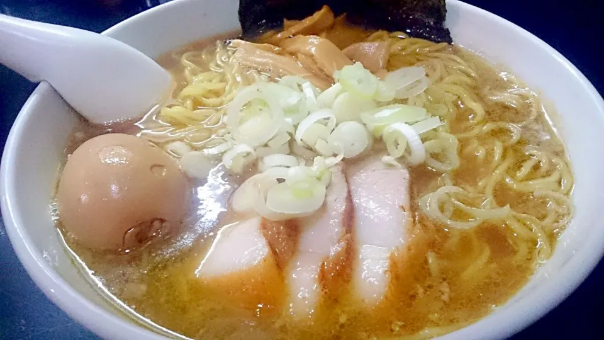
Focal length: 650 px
Question: camera to the point at x=511, y=148 longer than camera to the pork slice @ x=321, y=250?
Answer: yes

Question: How far away from the viewer does the sliced green onion @ x=391, y=116 sit?
Answer: 24.2 cm

Question: What is the distance between the camera and the point at x=46, y=47?
Answer: 23.9 cm

Question: Which is nearer in depth, the point at x=598, y=245 or the point at x=98, y=55?
Answer: the point at x=598, y=245

Question: Estimate, in the real 3D scene, the distance from the sliced green onion @ x=391, y=116 to the pork slice @ x=321, y=250.
Answer: 6.1 cm

